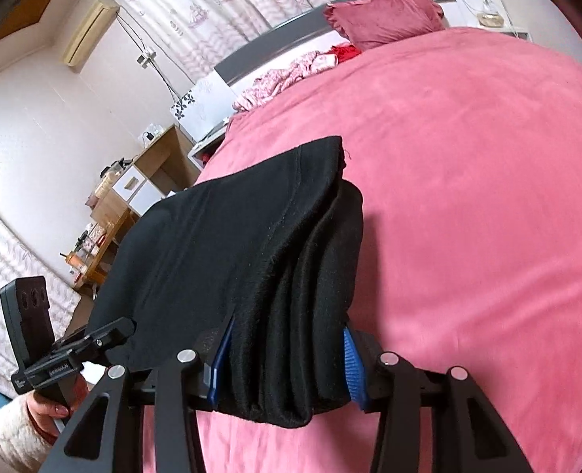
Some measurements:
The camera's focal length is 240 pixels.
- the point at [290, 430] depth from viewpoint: 17cm
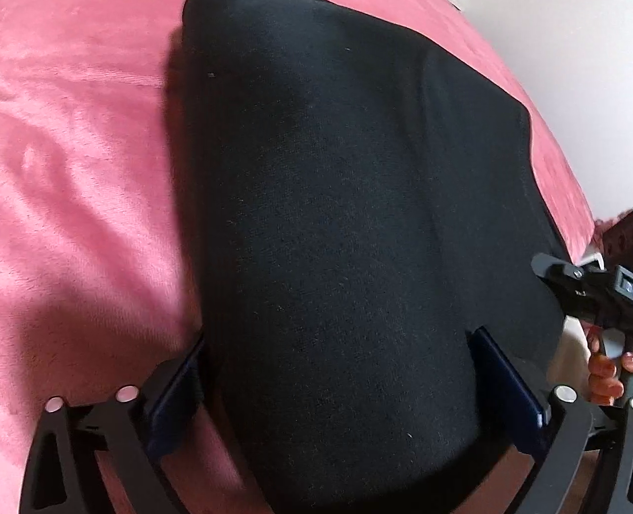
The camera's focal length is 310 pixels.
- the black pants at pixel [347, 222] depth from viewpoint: 9cm
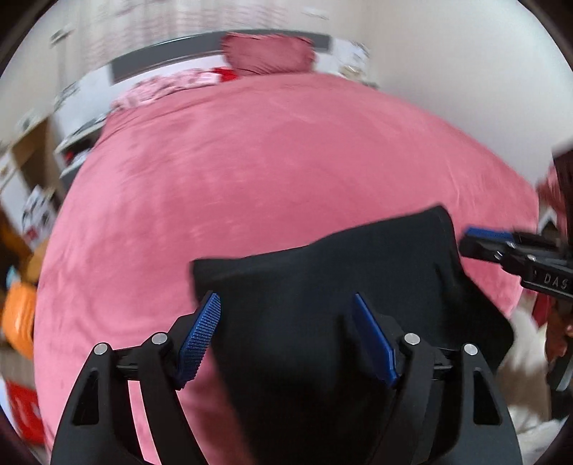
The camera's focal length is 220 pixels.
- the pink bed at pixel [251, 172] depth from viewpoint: 36cm
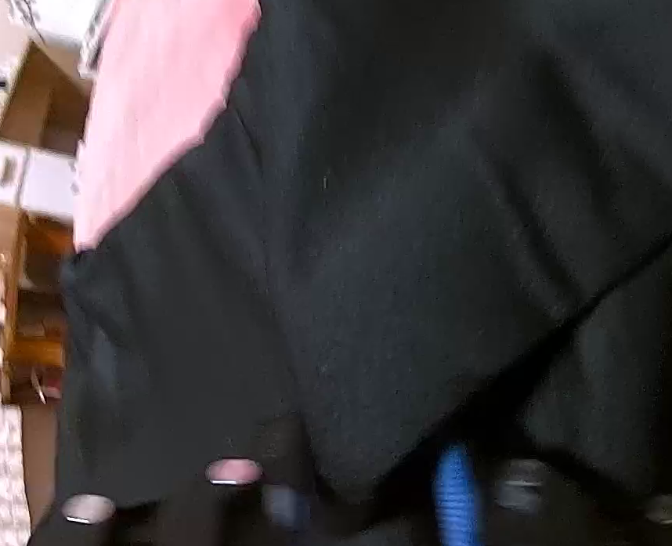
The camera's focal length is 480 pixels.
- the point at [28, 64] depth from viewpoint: 176cm
